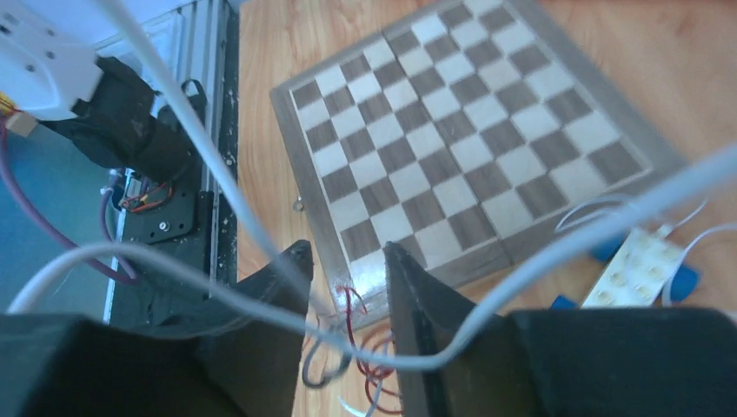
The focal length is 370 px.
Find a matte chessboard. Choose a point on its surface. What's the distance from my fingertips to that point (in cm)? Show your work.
Where the fingertips would meet: pixel (349, 251), depth ≈ 14.9 cm
Matte chessboard: pixel (461, 129), depth ≈ 33.3 cm
Ahead = object depth - fingertip depth = 33.3 - 14.9 = 18.4 cm
Right of the fingertips ≈ 9.3 cm
Down from the fingertips ≈ -8.6 cm
Total distance = √(ahead² + right² + down²) = √(18.4² + 9.3² + (-8.6)²) = 22.3 cm
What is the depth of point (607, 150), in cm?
28.8
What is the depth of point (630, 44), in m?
0.34
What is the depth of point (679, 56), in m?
0.32
